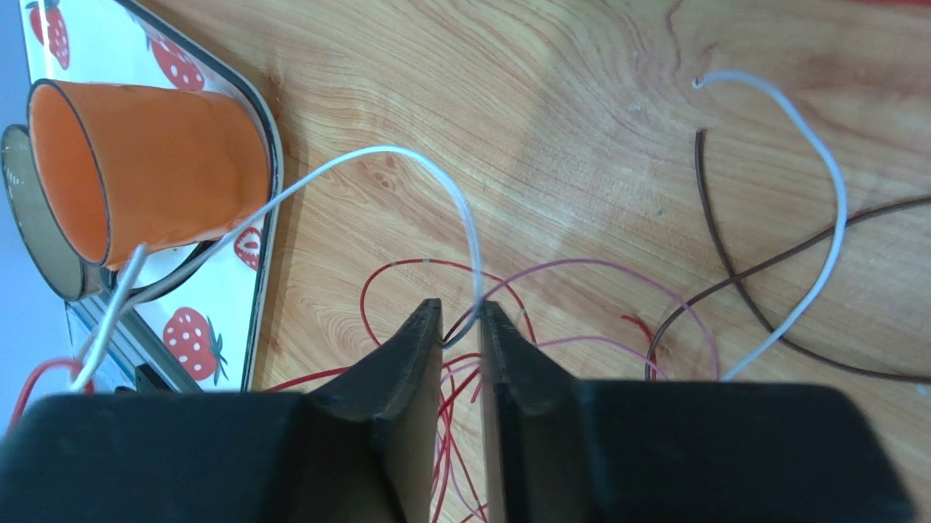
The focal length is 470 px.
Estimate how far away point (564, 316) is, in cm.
18.9
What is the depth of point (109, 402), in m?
0.03
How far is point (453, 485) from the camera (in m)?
0.25
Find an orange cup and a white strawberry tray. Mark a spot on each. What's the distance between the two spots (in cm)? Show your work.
Orange cup: at (150, 151), depth ≈ 21.7 cm
White strawberry tray: at (102, 41), depth ≈ 35.5 cm
Gap across the image ≈ 17.4 cm
Depth gap = 35.5 - 21.7 = 13.8 cm
Distance = sqrt(gap across the image^2 + depth gap^2) = sqrt(17.4^2 + 13.8^2) = 22.2 cm
